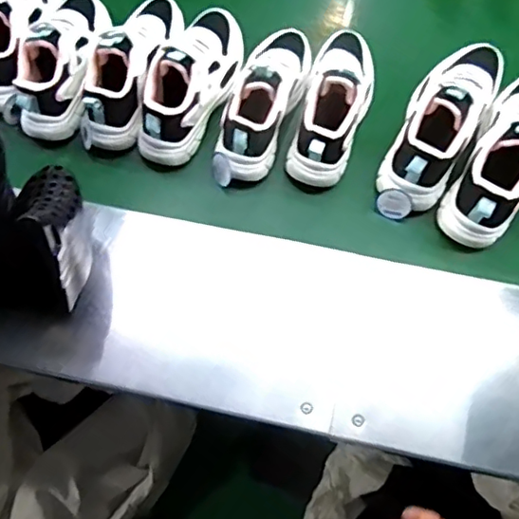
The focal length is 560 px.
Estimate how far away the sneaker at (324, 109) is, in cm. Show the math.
Opposite edges: (356, 31), (310, 189)
True span across the line of sight ≈ 22.5 cm
Span in pixels = sqrt((356 - 310)^2 + (189 - 31)^2) = 165 px
Depth = focal length * true span / span in pixels = 560 * 22.5 / 165 = 76.4 cm
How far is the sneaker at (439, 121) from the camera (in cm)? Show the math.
Opposite edges: (485, 42), (387, 218)
True span across the line of sight ≈ 27.1 cm
Span in pixels = sqrt((485 - 387)^2 + (218 - 42)^2) = 201 px
Depth = focal length * true span / span in pixels = 560 * 27.1 / 201 = 75.5 cm
